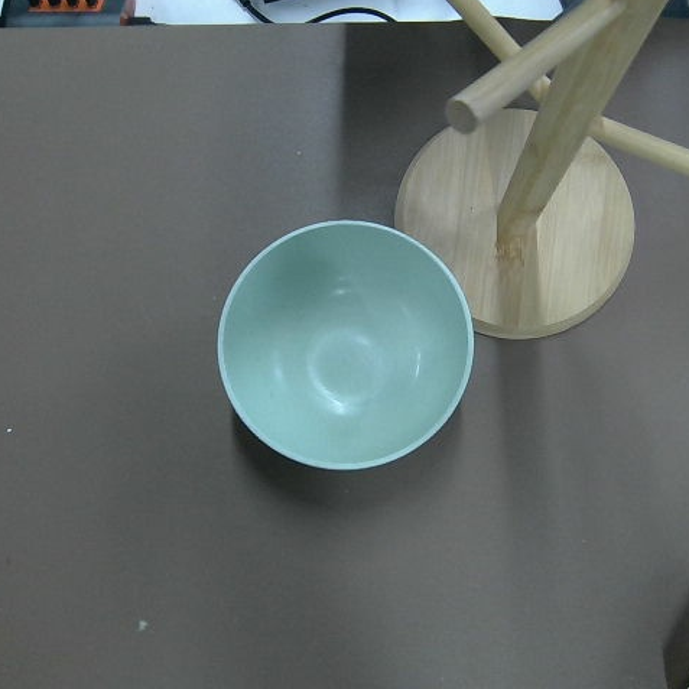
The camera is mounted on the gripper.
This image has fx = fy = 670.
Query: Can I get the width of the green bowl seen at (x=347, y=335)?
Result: About 13.3 cm.
